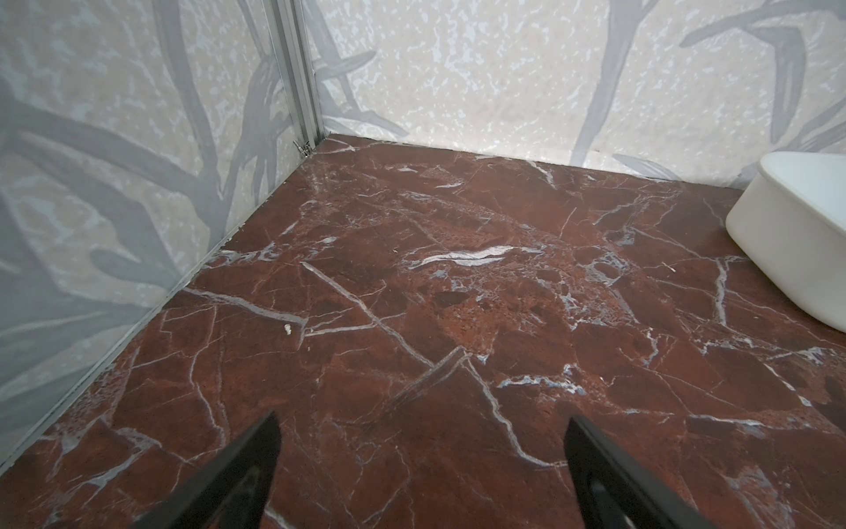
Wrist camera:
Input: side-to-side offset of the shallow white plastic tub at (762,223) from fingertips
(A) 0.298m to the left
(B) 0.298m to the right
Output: B
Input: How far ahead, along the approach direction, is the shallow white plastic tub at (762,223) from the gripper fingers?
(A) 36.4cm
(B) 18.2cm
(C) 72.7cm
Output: B
